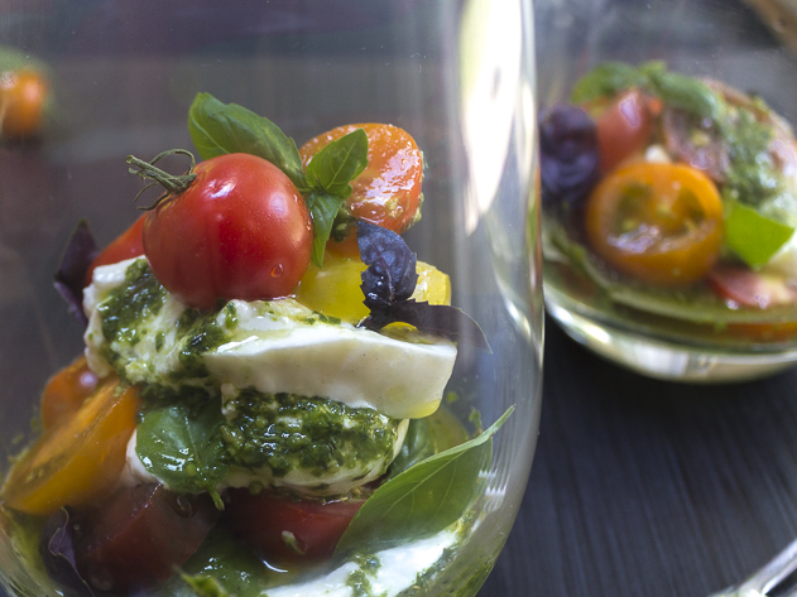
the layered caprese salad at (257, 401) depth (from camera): 18 cm.
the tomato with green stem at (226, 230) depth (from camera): 17 cm.
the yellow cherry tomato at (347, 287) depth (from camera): 18 cm.
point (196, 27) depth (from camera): 21 cm.
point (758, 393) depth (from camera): 27 cm.
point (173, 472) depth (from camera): 18 cm.
